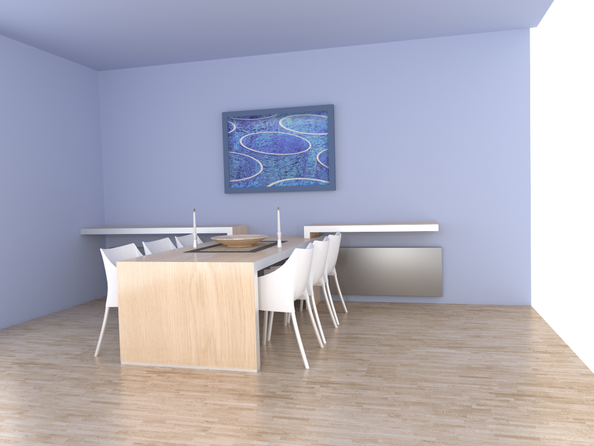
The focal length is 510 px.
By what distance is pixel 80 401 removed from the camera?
2.93 m

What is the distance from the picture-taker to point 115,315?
514 cm

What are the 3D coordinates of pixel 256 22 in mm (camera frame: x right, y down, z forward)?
(-361, -1790, 4608)

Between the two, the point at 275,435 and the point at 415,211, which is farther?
the point at 415,211

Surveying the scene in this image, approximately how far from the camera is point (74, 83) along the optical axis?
5727 mm

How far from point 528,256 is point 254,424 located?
11.8 ft

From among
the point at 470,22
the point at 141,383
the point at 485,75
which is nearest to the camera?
the point at 141,383

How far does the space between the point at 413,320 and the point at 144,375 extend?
94.3 inches

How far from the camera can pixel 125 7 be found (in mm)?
4156

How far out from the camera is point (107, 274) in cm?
377

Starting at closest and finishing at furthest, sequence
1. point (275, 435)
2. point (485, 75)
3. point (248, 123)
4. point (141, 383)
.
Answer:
1. point (275, 435)
2. point (141, 383)
3. point (485, 75)
4. point (248, 123)

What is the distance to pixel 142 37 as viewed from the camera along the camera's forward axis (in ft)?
16.2

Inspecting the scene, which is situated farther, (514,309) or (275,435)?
(514,309)

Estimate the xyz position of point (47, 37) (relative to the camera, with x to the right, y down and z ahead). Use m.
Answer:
(-2.35, -1.75, 4.85)

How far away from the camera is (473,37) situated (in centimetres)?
509

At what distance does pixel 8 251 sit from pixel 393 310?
12.1 feet

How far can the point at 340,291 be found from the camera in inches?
197

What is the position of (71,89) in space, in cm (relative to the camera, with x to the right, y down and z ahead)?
(-249, -148, 568)

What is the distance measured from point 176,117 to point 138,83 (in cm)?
62

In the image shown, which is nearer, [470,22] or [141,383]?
[141,383]

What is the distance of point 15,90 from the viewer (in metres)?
4.90

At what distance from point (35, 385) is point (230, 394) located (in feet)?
4.14

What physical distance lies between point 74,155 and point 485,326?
458 cm
